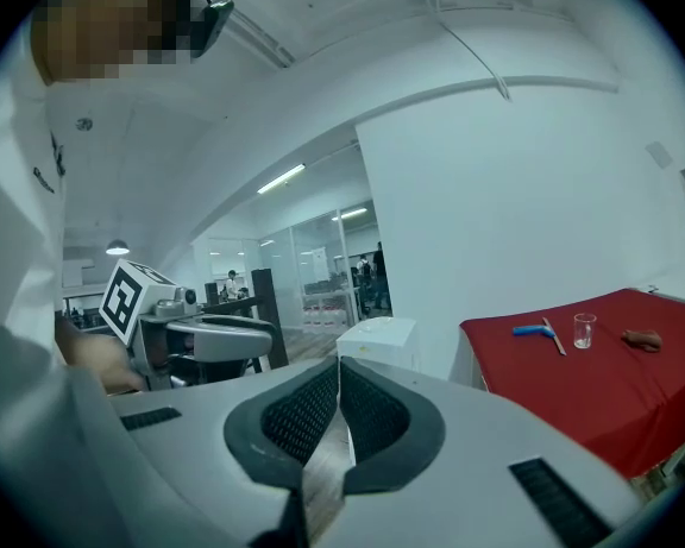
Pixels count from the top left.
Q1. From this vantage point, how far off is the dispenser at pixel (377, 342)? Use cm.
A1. 64.8

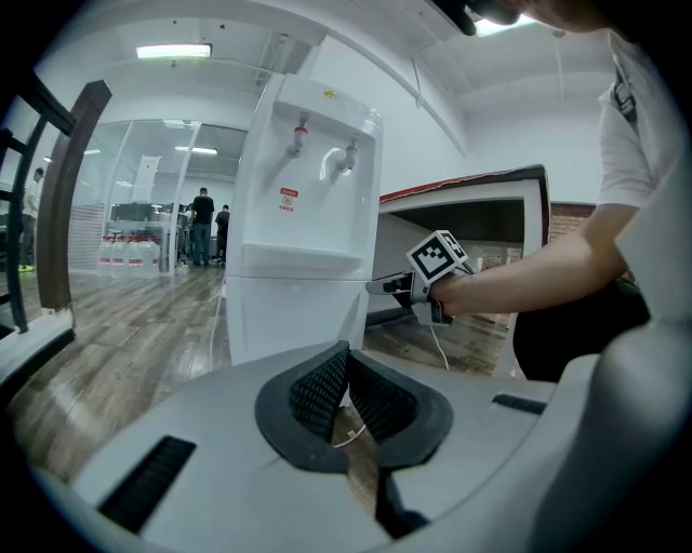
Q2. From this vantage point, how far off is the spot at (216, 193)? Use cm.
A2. 330.7

